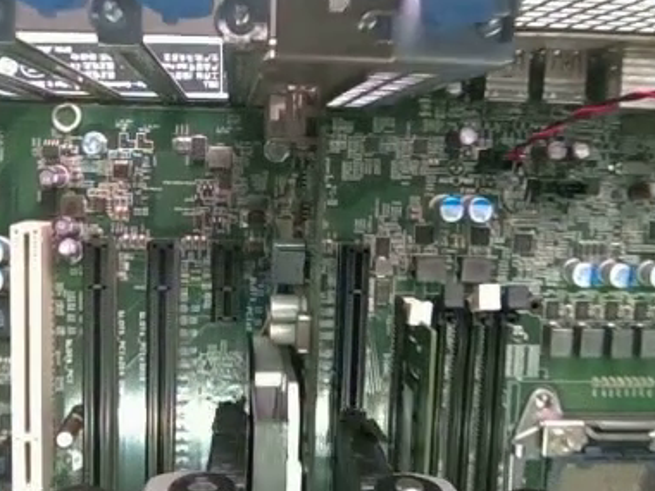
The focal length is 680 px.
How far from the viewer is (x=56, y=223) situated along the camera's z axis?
205mm

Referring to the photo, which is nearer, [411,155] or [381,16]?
[381,16]

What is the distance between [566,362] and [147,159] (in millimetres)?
156

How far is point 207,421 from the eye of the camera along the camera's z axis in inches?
8.87

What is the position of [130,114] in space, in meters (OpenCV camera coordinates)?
(-0.063, -0.042, 0.211)

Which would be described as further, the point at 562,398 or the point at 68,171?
the point at 562,398

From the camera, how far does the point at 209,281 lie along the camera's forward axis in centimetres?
22.1

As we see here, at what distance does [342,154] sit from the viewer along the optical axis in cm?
22.1

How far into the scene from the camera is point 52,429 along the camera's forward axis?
0.216m

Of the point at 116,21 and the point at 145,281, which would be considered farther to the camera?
the point at 145,281

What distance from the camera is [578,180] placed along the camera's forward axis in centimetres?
23.2

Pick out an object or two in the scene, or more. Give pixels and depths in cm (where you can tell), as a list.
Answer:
- green motherboard (195, 181): 21.7 cm
- gpu (274, 403)
- processor socket (619, 466): 24.5 cm

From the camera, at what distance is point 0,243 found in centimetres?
20.4

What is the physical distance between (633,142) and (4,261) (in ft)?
0.686

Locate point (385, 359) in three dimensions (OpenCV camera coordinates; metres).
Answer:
(0.019, 0.038, 0.230)

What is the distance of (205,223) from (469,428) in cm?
11.2

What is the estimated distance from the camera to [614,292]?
23.9 cm
